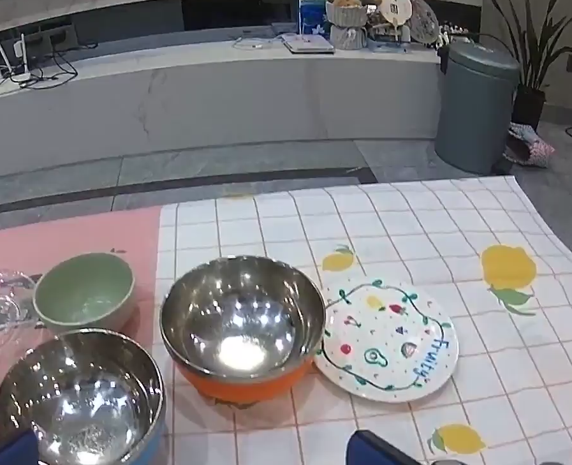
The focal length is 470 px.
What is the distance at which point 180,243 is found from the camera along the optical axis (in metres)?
0.544

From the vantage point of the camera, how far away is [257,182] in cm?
144.9

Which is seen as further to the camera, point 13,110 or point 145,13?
point 145,13

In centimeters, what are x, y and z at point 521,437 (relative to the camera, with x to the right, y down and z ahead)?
(21.5, 16.4, 35.5)

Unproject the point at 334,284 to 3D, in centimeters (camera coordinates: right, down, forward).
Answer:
(4.9, 5.1, 48.1)

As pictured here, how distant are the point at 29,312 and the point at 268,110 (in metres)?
1.258

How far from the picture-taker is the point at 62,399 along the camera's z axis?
0.320 m

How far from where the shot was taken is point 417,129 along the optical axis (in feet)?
5.558

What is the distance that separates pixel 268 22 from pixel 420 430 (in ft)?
5.381

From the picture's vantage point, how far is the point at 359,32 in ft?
5.157

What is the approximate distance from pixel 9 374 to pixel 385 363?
315 mm

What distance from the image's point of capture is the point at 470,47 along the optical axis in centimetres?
142.6

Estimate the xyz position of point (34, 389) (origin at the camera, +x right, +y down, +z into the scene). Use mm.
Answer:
(-189, 115, 311)

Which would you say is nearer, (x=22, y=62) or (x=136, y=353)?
(x=136, y=353)

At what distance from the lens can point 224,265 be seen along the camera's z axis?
0.408 meters

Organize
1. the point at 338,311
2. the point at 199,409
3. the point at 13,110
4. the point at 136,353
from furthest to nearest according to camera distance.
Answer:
the point at 13,110, the point at 338,311, the point at 199,409, the point at 136,353

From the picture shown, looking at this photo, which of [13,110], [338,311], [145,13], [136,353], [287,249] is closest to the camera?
[136,353]

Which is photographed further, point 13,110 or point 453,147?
point 453,147

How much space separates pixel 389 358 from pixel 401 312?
0.203ft

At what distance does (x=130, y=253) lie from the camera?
52.8 cm

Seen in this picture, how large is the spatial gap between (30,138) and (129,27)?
0.544 m

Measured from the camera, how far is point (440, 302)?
0.481 meters

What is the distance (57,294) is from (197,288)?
14.7 cm
